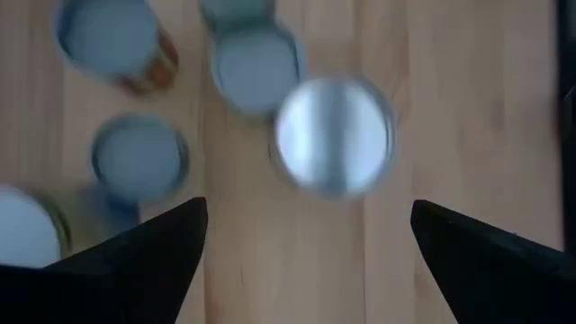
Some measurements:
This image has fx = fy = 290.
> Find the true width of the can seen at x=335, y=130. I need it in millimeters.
70
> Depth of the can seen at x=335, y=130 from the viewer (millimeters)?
163
